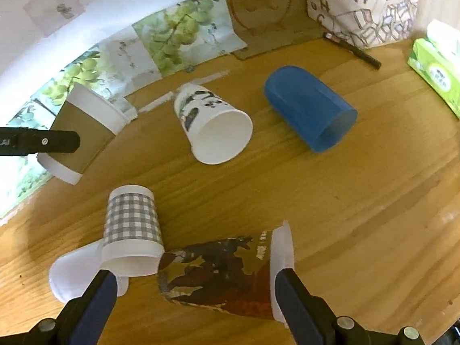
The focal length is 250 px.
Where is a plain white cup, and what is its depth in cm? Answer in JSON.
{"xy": [76, 276], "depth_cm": 24.0}
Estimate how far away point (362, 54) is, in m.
0.274
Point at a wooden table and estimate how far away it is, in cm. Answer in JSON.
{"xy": [375, 228], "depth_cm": 21.5}
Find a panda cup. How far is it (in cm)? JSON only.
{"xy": [214, 127], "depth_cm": 25.1}
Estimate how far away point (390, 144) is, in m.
0.234
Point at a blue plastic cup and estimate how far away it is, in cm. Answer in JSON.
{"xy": [311, 106], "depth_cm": 22.5}
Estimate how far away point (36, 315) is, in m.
0.304
